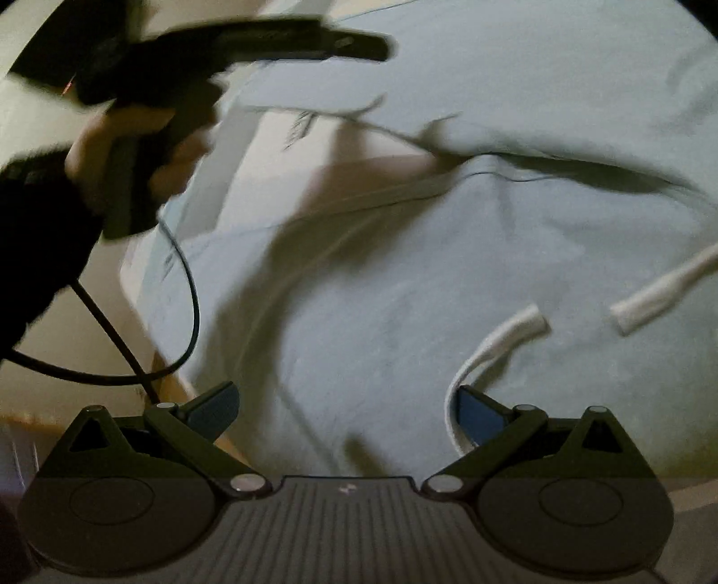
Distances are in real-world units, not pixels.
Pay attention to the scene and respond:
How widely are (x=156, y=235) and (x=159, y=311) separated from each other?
0.851 feet

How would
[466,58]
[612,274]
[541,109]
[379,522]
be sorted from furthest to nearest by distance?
[466,58], [541,109], [612,274], [379,522]

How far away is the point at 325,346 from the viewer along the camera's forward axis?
214 millimetres

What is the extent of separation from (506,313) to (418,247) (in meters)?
0.07

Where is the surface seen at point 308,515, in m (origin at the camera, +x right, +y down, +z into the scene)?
(-0.007, 0.035, 0.049)

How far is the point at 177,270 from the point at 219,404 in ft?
1.35

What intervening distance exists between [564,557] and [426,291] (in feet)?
0.50

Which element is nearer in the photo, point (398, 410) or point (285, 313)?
point (398, 410)

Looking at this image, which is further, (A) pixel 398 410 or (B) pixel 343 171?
(B) pixel 343 171

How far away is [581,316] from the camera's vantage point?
120mm

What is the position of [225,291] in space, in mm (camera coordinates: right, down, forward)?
(-128, -19, 322)

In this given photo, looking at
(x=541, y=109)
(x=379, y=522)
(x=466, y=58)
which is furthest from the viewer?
(x=466, y=58)

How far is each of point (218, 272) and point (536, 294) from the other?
0.31m

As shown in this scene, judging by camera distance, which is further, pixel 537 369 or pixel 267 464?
pixel 267 464

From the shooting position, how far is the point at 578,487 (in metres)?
0.05

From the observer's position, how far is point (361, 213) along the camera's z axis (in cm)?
22.2

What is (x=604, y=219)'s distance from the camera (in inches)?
4.62

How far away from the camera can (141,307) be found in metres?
0.57

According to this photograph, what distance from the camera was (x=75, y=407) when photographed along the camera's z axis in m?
1.29

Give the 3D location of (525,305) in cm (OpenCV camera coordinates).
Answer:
(8.0, -0.3, 13.8)

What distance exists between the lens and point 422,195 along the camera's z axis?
0.19 m

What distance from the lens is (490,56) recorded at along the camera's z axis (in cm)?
19.0

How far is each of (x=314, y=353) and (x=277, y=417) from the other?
55mm
